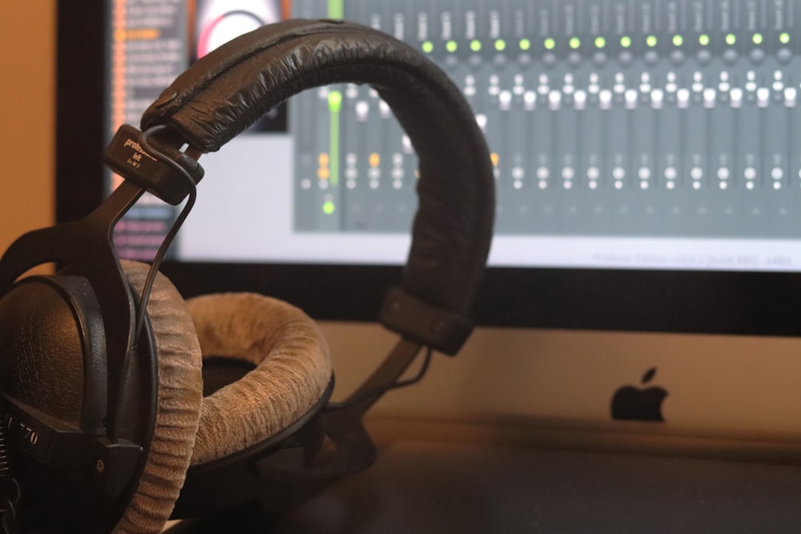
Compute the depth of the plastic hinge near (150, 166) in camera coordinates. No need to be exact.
Somewhere near 45 cm.

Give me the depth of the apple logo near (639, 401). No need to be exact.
Somewhere near 68 cm.

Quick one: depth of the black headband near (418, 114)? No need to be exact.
About 59 cm.

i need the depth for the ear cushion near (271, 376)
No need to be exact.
It's about 51 cm away.

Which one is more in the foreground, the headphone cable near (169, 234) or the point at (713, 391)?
The headphone cable near (169, 234) is nearer.

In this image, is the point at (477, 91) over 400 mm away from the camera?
yes

